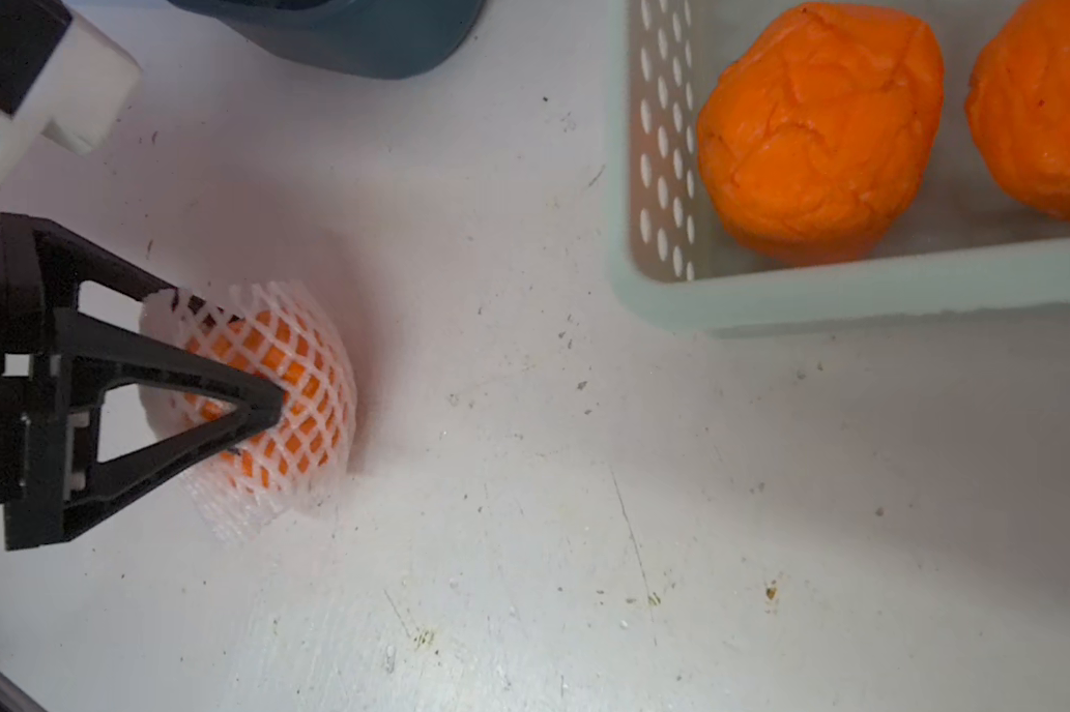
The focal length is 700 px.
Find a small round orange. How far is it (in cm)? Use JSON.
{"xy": [821, 114], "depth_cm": 18.2}
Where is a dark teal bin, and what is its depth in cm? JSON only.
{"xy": [400, 10], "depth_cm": 27.3}
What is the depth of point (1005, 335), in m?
0.207
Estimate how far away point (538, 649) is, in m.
0.254
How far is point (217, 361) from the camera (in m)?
0.238
